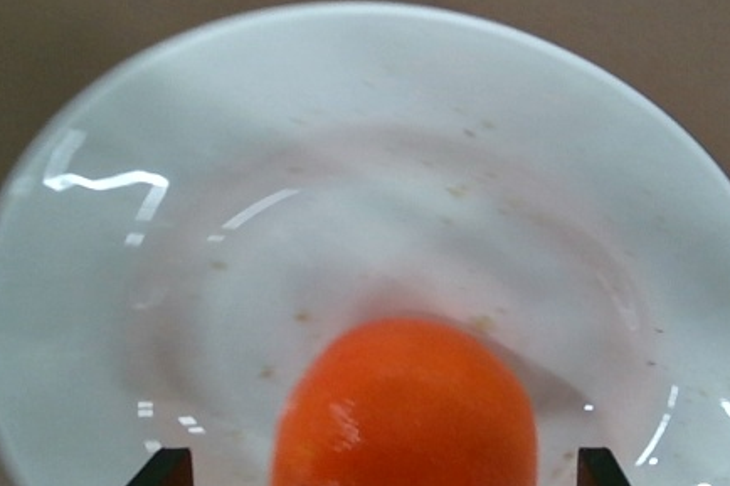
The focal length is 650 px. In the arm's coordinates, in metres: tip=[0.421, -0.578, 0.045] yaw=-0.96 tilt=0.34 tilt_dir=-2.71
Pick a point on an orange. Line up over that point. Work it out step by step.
Orange: at (406, 459)
Going straight down, the gripper lands at: (386, 462)
Offset right in the picture ≈ 0.005 m
Offset up in the picture ≈ 0.004 m
Picture right, in the arm's axes = (cos(yaw), sin(yaw)) = (cos(-0.96), sin(-0.96)) = (0.574, -0.819)
Picture up, in the arm's axes = (-sin(yaw), cos(yaw)) = (0.819, 0.574)
Move = offset right × picture right + offset up × picture up = 0.005 × (0.574, -0.819) + 0.004 × (0.819, 0.574) = (0.006, -0.002) m
Target = tip + move = (0.421, -0.578) + (0.006, -0.002) = (0.427, -0.580) m
Length of the move = √(0.006² + (-0.002)²) = 0.006 m
Already lined up (within 0.02 m)? 0.006 < 0.02, so yes
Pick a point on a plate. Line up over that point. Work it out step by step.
Plate: at (296, 174)
Going straight down, the gripper lands at: (386, 462)
Offset right in the picture ≈ -0.027 m
Offset up in the picture ≈ 0.061 m
Picture right, in the arm's axes = (cos(yaw), sin(yaw)) = (cos(-0.96), sin(-0.96)) = (0.574, -0.819)
Picture up, in the arm's axes = (-sin(yaw), cos(yaw)) = (0.819, 0.574)
Move = offset right × picture right + offset up × picture up = -0.027 × (0.574, -0.819) + 0.061 × (0.819, 0.574) = (0.034, 0.057) m
Target = tip + move = (0.421, -0.578) + (0.034, 0.057) = (0.455, -0.521) m
Length of the move = √(0.034² + 0.057²) = 0.066 m
Already lined up (within 0.02 m)? 0.066 ≥ 0.02, so no
